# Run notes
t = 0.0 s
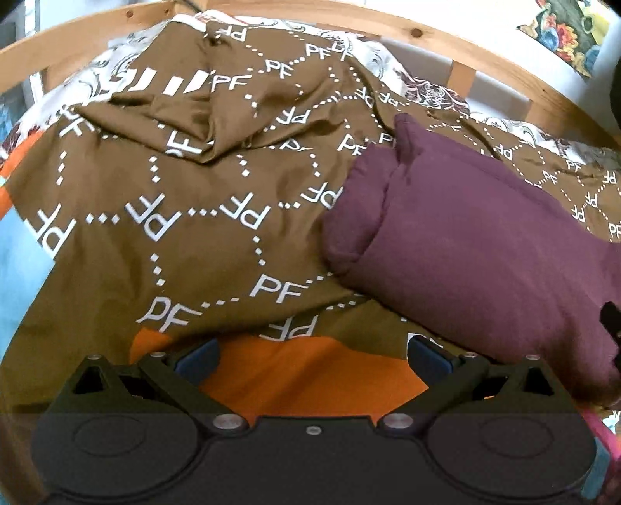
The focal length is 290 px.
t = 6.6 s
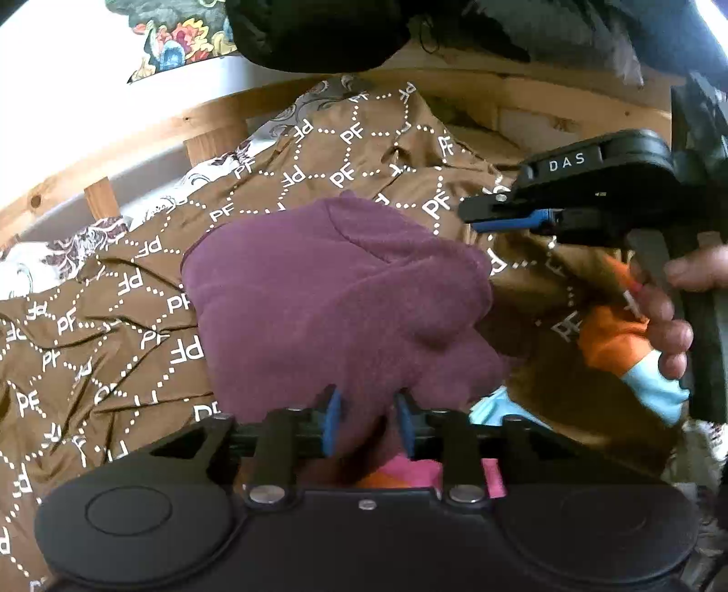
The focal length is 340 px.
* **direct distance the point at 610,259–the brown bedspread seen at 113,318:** 0.491m
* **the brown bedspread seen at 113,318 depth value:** 0.288m
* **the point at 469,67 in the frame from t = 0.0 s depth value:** 0.386m
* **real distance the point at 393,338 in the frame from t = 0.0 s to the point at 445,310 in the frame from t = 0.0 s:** 0.042m
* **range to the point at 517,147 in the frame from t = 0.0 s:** 0.340m
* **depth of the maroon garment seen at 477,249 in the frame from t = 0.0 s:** 0.207m
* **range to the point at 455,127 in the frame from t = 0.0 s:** 0.359m
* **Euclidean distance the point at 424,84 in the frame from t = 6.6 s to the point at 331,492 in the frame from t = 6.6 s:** 0.627m
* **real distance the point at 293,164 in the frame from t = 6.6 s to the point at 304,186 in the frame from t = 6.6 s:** 0.043m
